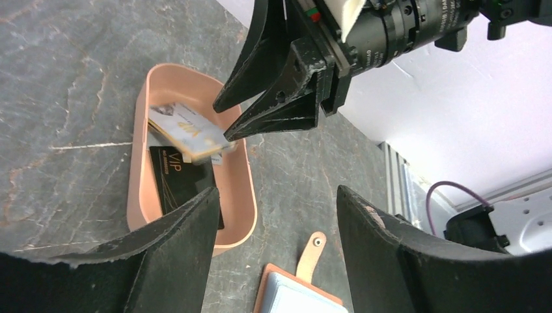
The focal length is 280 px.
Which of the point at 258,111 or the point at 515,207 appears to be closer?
the point at 258,111

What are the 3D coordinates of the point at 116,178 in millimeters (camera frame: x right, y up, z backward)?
(-139, -18, -236)

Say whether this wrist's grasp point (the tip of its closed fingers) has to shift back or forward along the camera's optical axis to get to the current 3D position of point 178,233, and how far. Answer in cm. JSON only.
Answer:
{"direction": "back", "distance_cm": 6.1}

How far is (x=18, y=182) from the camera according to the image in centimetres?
19.4

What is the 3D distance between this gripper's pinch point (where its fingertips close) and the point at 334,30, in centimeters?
9.7

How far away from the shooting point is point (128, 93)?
28.7cm

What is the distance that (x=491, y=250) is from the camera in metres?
0.33

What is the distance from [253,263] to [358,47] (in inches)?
8.45

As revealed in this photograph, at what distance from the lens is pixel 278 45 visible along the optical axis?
21.1 cm

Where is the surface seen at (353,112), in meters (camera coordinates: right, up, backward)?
(0.162, 0.100, -0.628)

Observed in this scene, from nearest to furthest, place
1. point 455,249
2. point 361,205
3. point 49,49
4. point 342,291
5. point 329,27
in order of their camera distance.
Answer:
point 455,249 → point 361,205 → point 329,27 → point 49,49 → point 342,291

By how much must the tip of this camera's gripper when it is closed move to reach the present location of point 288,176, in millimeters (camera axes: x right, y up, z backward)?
(13, -7, -228)

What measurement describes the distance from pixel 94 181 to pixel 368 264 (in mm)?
222

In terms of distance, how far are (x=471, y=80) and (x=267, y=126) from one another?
484 millimetres

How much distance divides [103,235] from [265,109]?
15.4 centimetres

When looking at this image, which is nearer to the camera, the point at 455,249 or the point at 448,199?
the point at 455,249

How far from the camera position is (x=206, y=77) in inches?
12.17

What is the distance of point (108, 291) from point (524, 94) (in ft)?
2.27

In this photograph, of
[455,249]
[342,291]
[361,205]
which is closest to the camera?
[455,249]

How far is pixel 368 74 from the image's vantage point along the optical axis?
0.56 metres

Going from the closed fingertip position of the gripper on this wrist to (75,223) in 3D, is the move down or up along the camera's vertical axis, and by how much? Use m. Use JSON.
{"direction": "down", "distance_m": 0.029}

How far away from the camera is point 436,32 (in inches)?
7.71

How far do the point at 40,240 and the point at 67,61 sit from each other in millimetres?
169

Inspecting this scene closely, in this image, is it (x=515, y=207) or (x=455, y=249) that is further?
(x=515, y=207)

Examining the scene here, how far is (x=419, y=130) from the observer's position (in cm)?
62.1

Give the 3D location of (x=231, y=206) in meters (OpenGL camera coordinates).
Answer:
(-0.050, -0.049, -0.284)

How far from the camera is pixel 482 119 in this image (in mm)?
573
